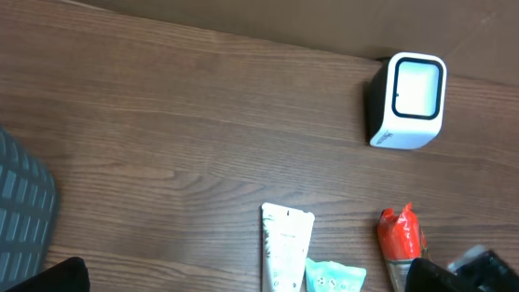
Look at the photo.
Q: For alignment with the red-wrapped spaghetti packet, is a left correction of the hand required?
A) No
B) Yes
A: A
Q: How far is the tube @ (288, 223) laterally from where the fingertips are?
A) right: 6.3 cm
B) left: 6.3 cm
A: A
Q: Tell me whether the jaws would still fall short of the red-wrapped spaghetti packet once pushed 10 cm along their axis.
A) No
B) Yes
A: B
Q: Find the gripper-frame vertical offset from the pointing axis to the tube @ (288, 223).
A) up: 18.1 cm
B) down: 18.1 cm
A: B
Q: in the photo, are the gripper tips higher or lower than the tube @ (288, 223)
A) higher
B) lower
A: B
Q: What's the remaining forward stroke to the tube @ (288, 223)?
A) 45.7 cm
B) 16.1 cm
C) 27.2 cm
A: C
